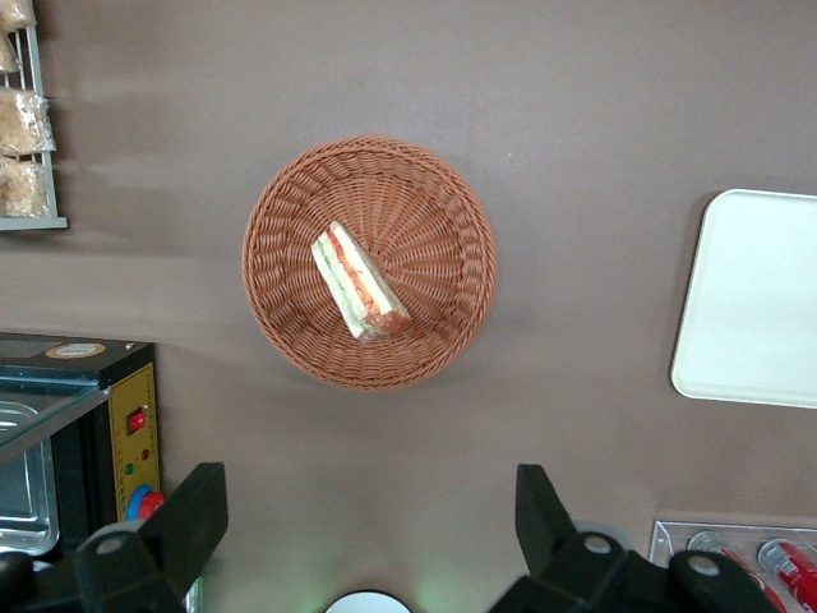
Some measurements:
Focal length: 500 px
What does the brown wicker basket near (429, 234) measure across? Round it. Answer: 12 in.
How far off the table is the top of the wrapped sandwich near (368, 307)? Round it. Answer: 5 in.
